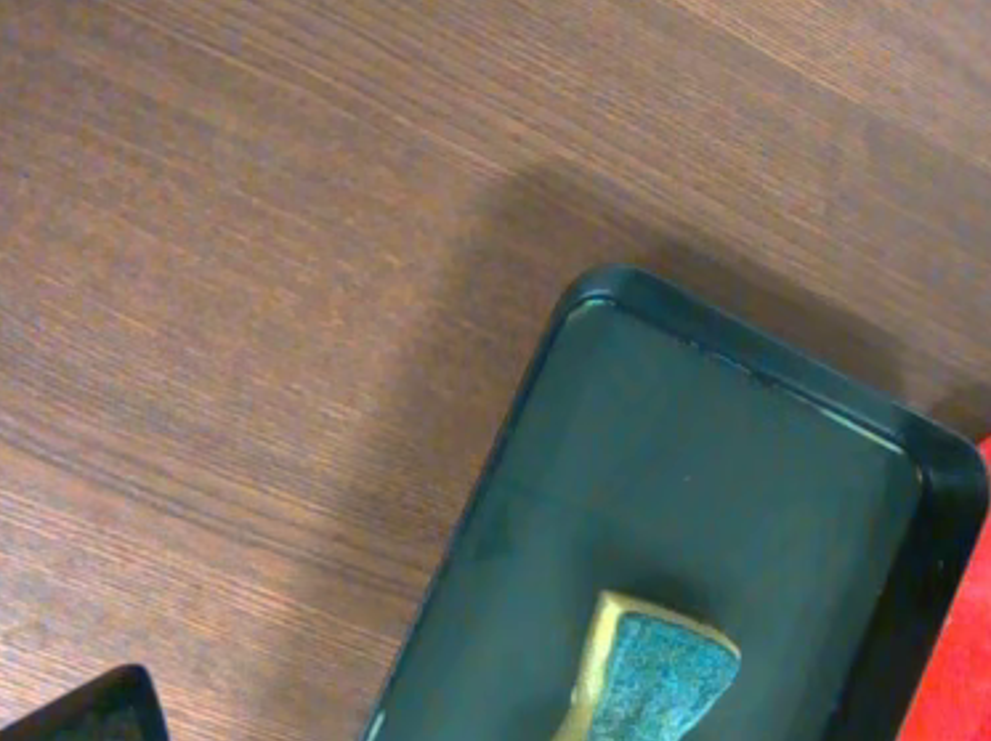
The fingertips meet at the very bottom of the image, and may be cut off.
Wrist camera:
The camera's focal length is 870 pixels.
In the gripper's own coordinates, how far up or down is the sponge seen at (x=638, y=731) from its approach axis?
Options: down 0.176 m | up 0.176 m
down 0.176 m
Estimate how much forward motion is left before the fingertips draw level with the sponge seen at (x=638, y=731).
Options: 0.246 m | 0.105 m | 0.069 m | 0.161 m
0.161 m
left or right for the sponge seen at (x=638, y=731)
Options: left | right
right
